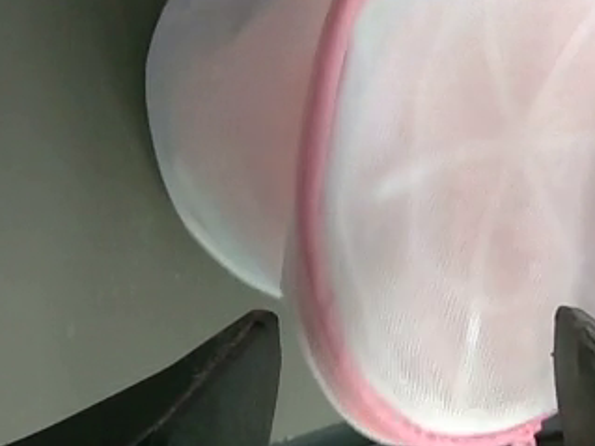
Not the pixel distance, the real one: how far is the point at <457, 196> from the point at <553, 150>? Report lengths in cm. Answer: 3.1
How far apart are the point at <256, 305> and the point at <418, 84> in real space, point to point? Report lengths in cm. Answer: 17.1
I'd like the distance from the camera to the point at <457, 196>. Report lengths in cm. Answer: 16.5
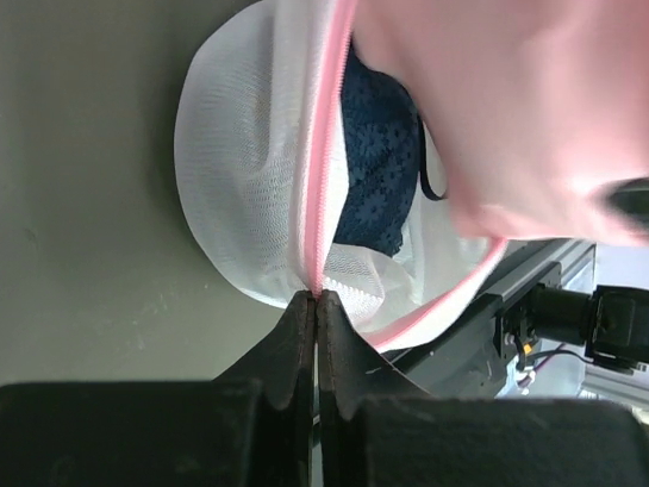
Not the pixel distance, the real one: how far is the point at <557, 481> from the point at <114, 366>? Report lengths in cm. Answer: 19.8
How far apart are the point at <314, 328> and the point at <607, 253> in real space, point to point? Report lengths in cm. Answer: 83.5
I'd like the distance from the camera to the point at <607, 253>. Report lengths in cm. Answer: 79.3
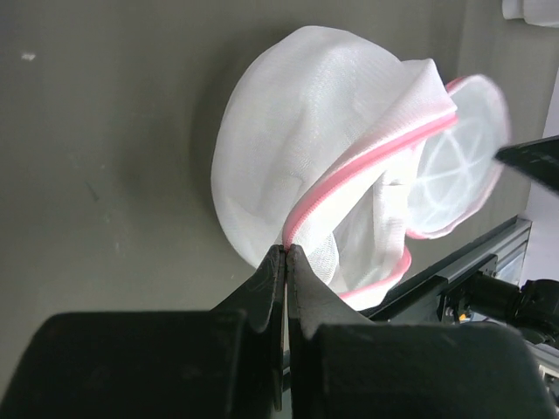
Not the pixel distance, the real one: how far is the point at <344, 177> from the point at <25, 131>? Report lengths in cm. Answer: 13.6
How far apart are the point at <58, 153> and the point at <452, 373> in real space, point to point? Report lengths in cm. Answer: 17.4
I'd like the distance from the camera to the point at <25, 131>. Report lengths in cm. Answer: 14.3
